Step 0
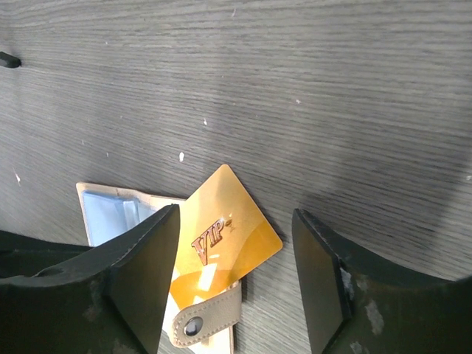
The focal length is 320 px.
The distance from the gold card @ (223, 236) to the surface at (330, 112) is 8.6 cm.
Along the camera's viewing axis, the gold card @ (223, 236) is 17.5 cm out.
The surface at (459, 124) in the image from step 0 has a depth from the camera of 10.7 cm.
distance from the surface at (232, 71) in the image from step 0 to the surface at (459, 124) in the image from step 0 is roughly 9.9 cm
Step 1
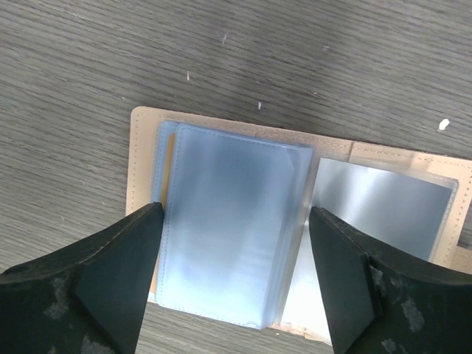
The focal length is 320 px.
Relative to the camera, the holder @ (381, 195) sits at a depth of 14.0 cm.
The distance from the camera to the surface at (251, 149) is 13.7 cm.
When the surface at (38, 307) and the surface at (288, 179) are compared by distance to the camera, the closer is the surface at (38, 307).
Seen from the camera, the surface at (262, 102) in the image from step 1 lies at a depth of 14.3 cm.
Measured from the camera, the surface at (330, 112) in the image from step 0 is 13.2 cm away.
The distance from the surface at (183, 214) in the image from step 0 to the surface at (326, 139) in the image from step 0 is 9.6 cm.
